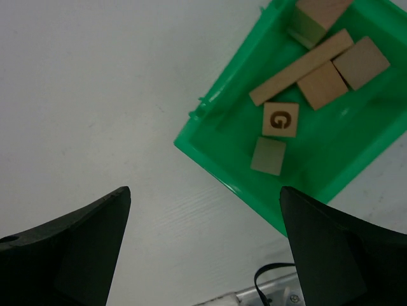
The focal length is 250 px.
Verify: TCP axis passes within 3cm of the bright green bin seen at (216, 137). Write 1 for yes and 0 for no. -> 0
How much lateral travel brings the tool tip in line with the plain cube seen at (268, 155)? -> Right: 5.9cm.
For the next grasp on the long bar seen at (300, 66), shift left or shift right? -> Right.
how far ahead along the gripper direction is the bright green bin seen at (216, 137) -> 10.0cm.
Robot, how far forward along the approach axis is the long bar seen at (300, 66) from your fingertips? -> 10.8cm.
